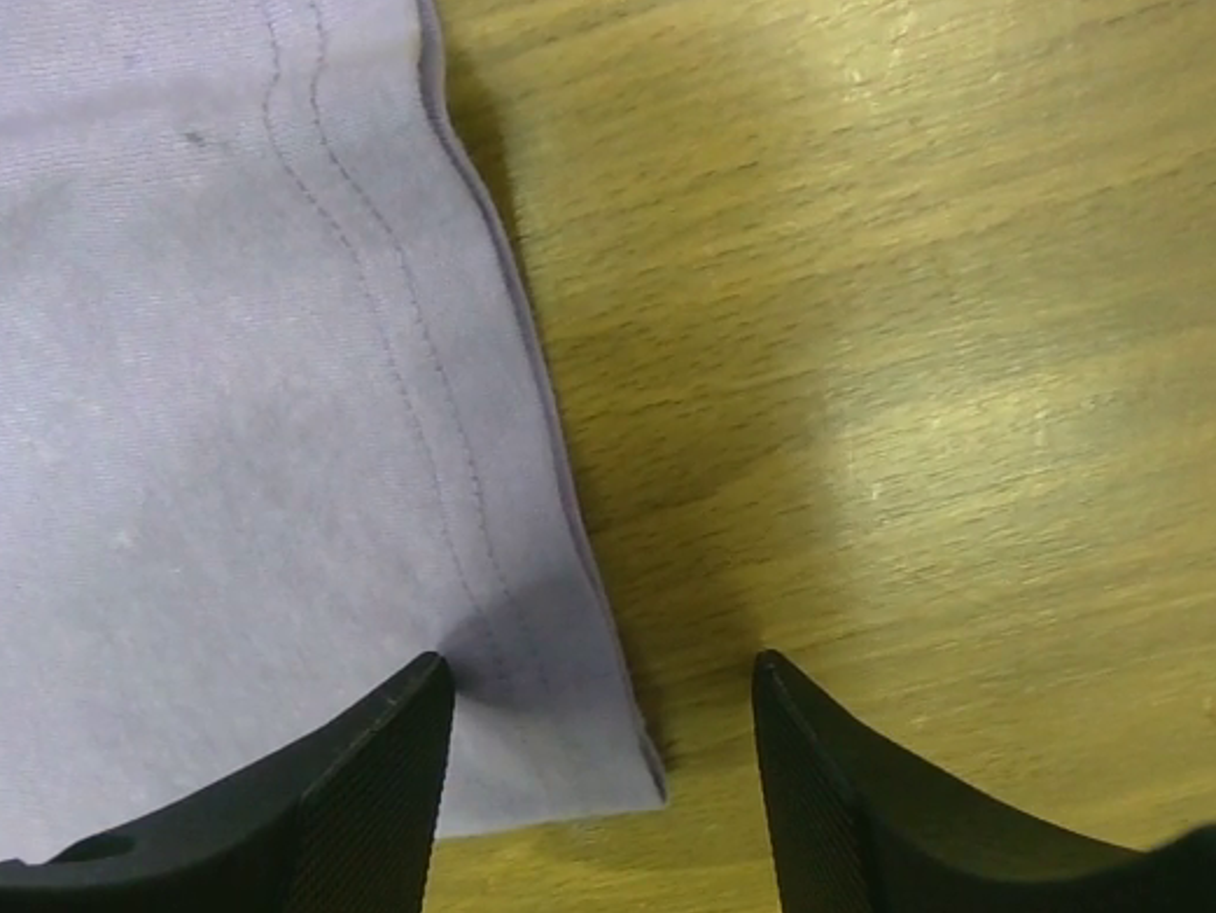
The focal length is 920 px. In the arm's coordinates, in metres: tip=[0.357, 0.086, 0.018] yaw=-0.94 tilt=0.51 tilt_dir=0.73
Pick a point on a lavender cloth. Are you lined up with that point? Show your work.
Lavender cloth: at (220, 456)
Where the gripper would land: (598, 663)
Offset right in the picture ≈ -0.058 m
Offset up in the picture ≈ 0.036 m
Picture right, in the arm's axes = (cos(yaw), sin(yaw)) = (cos(-0.94), sin(-0.94)) = (0.590, -0.808)
Picture up, in the arm's axes = (-sin(yaw), cos(yaw)) = (0.808, 0.590)
Move = offset right × picture right + offset up × picture up = -0.058 × (0.590, -0.808) + 0.036 × (0.808, 0.590) = (-0.005, 0.068) m
Target = tip + move = (0.357, 0.086) + (-0.005, 0.068) = (0.352, 0.154) m
Length of the move = √((-0.005)² + 0.068²) = 0.068 m
Lined up (within 0.02 m)? 0.068 ≥ 0.02, so no
